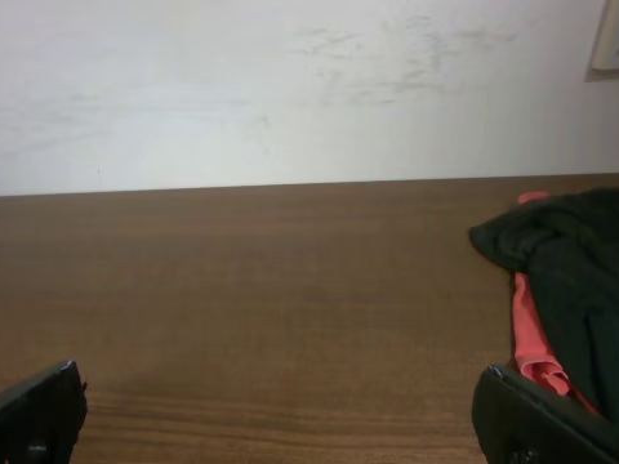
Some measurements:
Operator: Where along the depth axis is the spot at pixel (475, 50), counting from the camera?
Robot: The range from the camera to the spot at pixel (475, 50) is 54.9 centimetres.
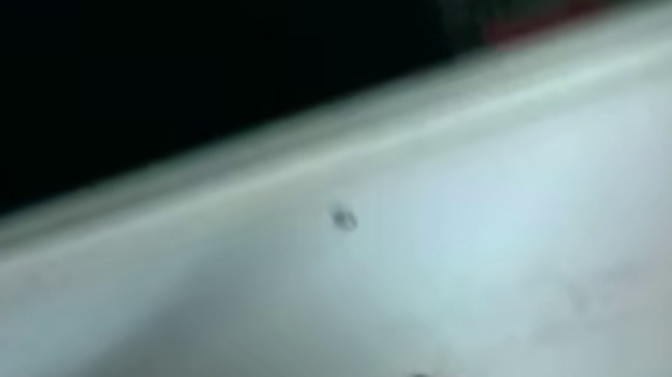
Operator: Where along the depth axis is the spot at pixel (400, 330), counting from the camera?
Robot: The range from the camera to the spot at pixel (400, 330) is 62.5 centimetres.
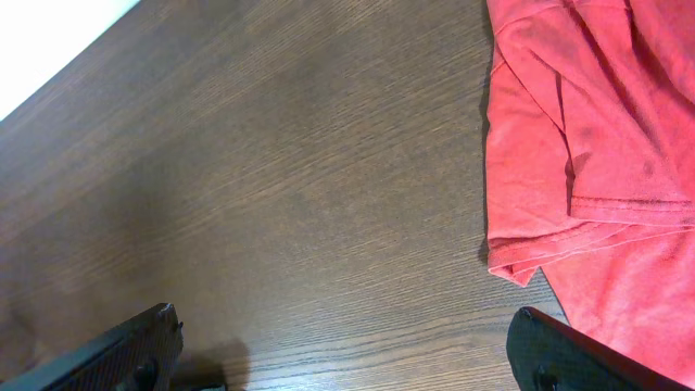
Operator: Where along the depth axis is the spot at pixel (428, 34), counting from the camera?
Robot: The range from the camera to the spot at pixel (428, 34) is 27.0 centimetres.
